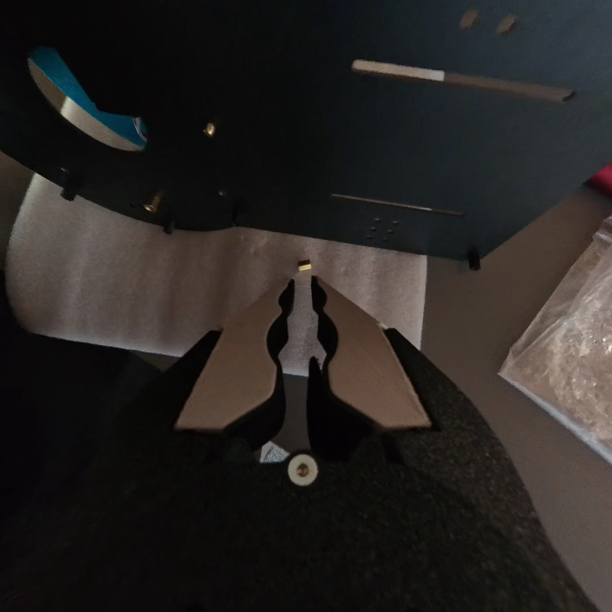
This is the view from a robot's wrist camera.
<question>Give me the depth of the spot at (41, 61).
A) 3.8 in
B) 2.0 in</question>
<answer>A</answer>
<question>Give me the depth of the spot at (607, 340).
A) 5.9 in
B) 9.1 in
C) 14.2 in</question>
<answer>A</answer>
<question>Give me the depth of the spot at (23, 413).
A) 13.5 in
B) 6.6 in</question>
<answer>B</answer>
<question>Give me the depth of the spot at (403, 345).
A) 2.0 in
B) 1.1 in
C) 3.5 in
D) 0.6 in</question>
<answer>C</answer>
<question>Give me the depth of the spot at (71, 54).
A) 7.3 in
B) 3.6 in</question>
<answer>B</answer>
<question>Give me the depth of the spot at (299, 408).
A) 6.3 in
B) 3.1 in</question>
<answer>A</answer>
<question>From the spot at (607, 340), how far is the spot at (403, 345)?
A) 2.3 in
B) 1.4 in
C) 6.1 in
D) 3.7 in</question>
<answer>C</answer>
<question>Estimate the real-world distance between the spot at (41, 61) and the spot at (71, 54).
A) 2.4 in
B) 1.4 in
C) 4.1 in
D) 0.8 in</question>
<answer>D</answer>
